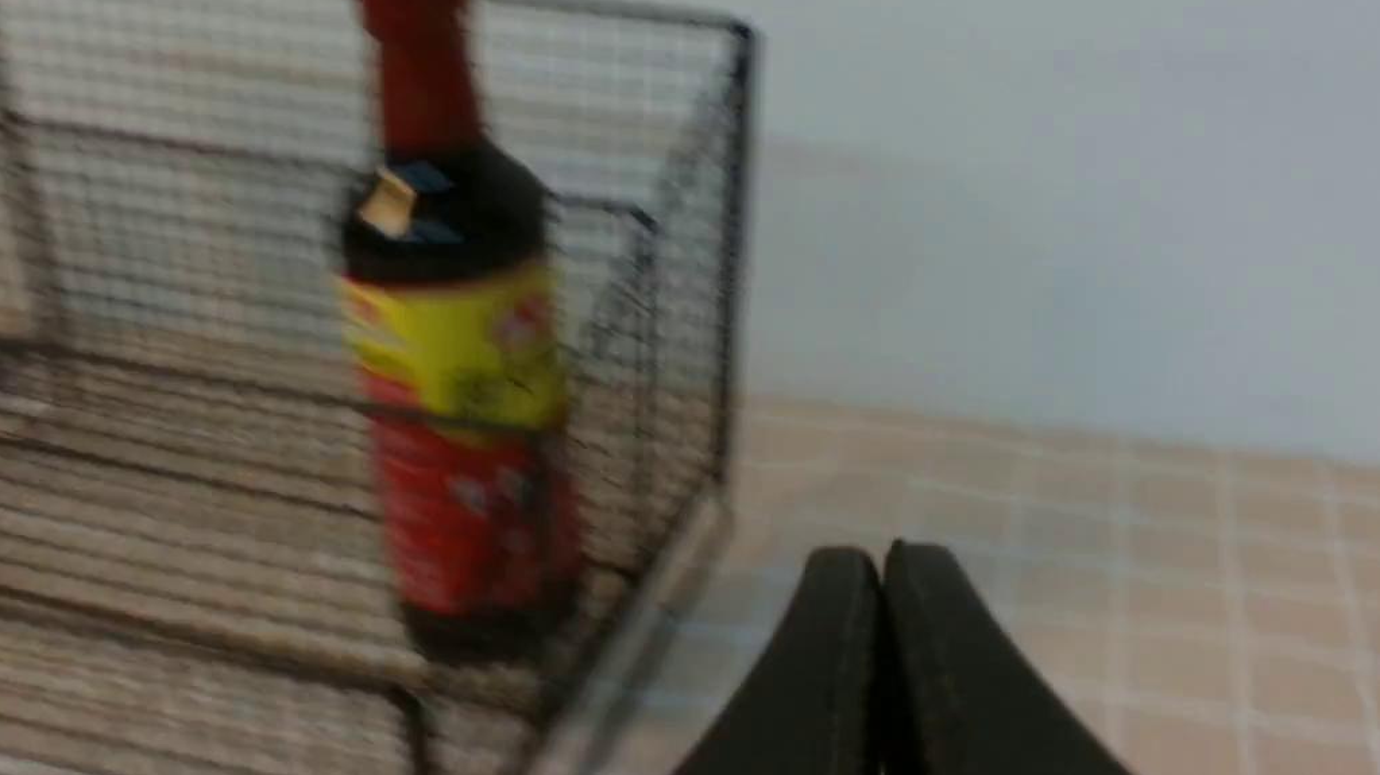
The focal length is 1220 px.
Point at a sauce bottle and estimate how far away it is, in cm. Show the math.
Pixel: (447, 272)
Opposite edges: (343, 307), (551, 285)
Span in the image = √((551 - 343)² + (307 - 285)²) = 209 px
True span ≈ 6.1 cm
Depth = focal length · true span / span in the image = 1220 · 6.1 / 209 = 35.6 cm
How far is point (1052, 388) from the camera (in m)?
0.655
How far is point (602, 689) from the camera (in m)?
0.494
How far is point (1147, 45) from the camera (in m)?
0.552
